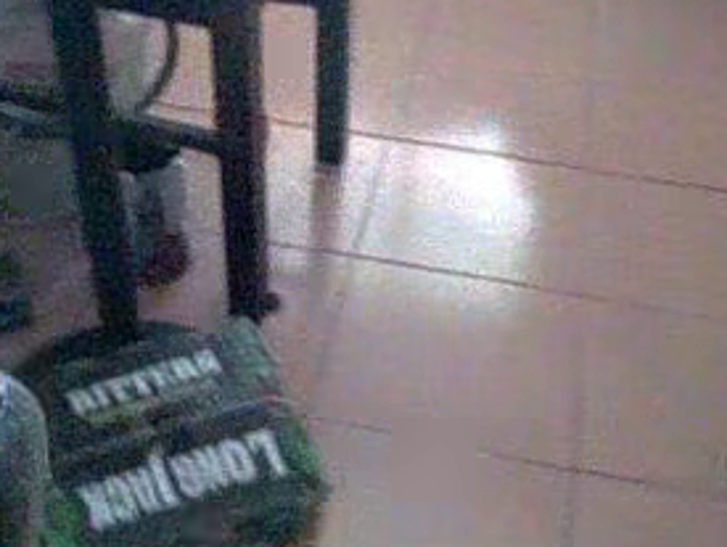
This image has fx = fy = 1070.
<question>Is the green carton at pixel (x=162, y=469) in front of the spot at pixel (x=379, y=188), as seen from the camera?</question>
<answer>yes</answer>
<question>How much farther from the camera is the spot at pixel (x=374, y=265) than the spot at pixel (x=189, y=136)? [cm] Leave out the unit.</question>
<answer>21.2</answer>
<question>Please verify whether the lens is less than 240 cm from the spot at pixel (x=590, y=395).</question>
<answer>yes</answer>
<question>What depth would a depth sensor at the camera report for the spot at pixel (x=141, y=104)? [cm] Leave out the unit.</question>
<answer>119.9</answer>
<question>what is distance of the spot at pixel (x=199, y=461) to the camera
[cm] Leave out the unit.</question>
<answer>83.0</answer>
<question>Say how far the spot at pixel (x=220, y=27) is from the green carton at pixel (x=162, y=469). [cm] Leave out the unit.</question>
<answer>38.2</answer>
